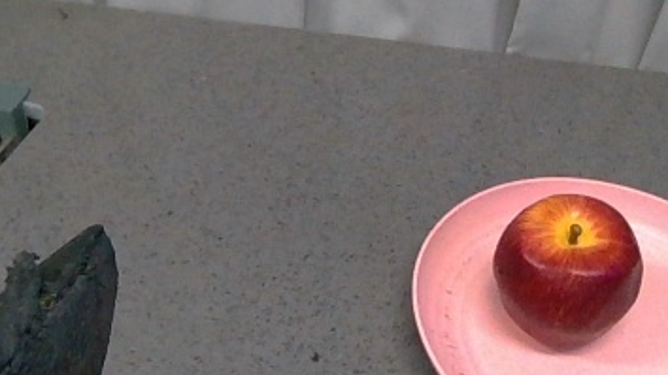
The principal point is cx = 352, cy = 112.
Output the position of the apple minus the position of the fingertips, along camera axes x forward, y left, z up, in cm.
Answer:
29.6, -10.5, -6.0
